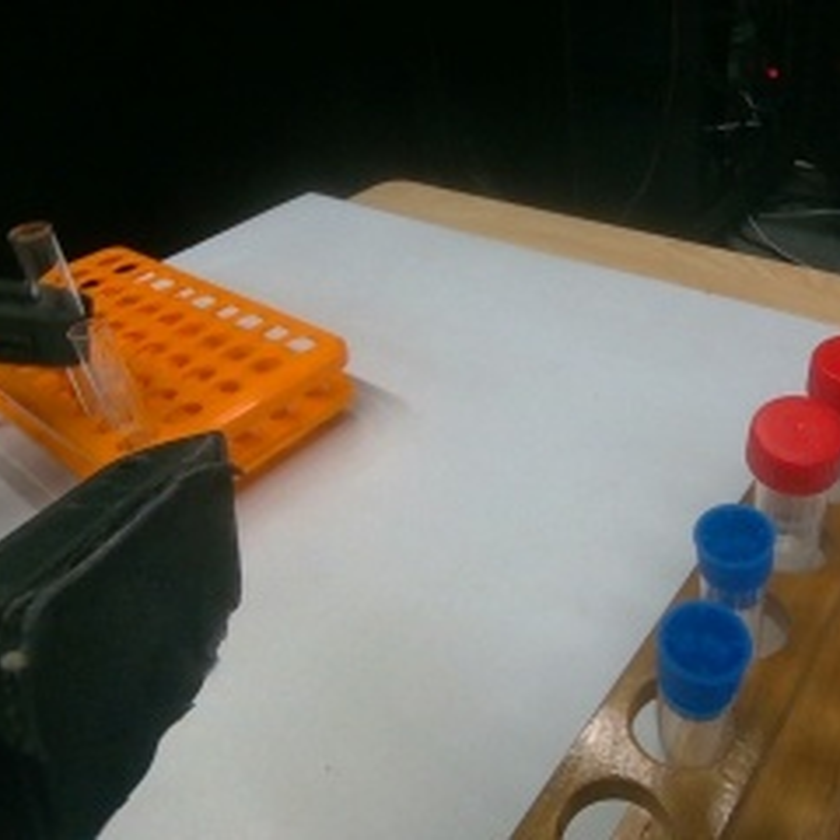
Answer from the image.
Question: Across, is the blue cap @ x=705, y=645 bigger than 2.6 cm? Answer yes or no.
Answer: no

Question: Is the blue cap @ x=705, y=645 nearer the camera than the orange rack @ x=232, y=362, or is it the reverse?
Answer: the blue cap

